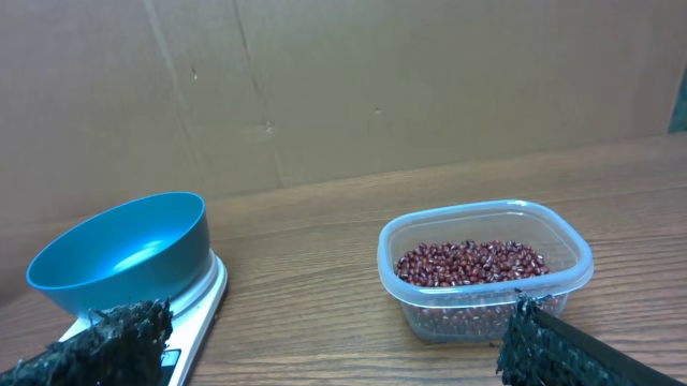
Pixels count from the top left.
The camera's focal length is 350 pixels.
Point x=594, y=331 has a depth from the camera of 27.4 cm.
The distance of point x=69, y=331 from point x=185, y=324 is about 13.5 cm.
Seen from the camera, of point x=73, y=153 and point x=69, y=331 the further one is point x=73, y=153.
